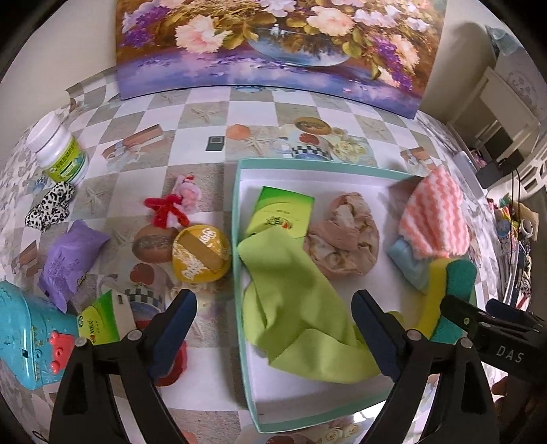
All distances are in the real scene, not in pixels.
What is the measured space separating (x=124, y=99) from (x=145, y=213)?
0.268m

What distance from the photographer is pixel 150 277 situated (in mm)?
161

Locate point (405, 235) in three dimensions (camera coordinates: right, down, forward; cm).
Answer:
(14.1, 0.1, 19.1)

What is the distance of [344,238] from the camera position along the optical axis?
0.166m

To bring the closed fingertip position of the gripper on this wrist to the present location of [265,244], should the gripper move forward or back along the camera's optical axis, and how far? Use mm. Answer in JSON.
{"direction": "forward", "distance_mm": 24}

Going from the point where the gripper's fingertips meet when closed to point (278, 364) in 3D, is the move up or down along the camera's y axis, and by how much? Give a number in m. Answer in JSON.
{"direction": "down", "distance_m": 0.060}

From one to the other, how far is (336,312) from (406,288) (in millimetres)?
107

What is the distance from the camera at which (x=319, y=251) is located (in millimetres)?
172

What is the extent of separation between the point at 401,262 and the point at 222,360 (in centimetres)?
19.4

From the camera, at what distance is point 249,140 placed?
0.230 m

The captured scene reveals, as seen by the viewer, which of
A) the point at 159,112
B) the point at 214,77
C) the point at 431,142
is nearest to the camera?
the point at 159,112

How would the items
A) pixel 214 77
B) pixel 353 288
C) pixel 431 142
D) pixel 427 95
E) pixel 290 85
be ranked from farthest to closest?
pixel 427 95, pixel 431 142, pixel 290 85, pixel 214 77, pixel 353 288

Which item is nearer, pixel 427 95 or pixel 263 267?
pixel 263 267

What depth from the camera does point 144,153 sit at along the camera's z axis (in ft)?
0.677

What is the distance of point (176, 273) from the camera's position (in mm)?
152

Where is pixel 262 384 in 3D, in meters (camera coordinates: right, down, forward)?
(-0.008, 0.122, 0.140)

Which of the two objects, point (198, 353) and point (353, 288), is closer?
point (198, 353)

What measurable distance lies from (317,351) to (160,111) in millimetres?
342

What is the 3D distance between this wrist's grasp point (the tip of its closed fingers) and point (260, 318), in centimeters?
4.3

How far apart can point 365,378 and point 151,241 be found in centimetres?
21.5

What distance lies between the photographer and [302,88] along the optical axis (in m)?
0.290

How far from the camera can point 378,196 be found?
0.227m

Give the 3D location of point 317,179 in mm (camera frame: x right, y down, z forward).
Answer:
(48, -59, 213)

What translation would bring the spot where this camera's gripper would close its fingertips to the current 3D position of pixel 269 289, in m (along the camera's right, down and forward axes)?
(-0.002, 0.009, 0.032)

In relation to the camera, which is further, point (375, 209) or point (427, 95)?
point (427, 95)

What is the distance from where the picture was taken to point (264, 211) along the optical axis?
169mm

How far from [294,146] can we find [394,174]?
0.127m
